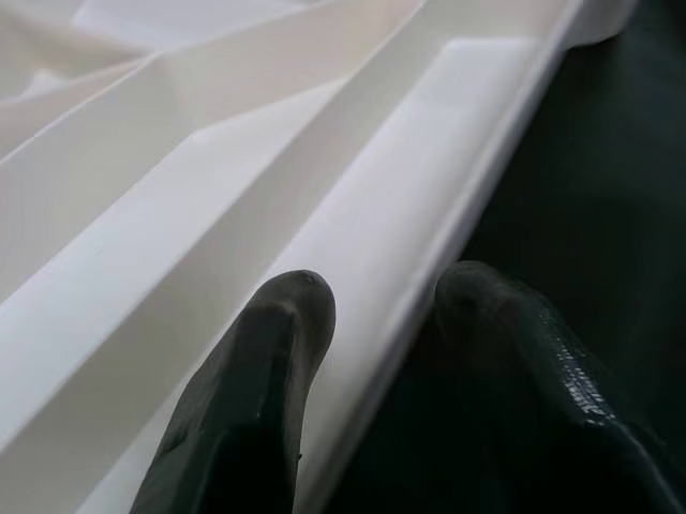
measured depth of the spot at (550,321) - 6.7 cm
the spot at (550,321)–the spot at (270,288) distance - 4.9 cm
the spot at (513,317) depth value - 7.0 cm
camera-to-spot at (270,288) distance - 8.3 cm
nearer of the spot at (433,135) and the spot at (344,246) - the spot at (344,246)
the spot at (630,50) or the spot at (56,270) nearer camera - the spot at (56,270)
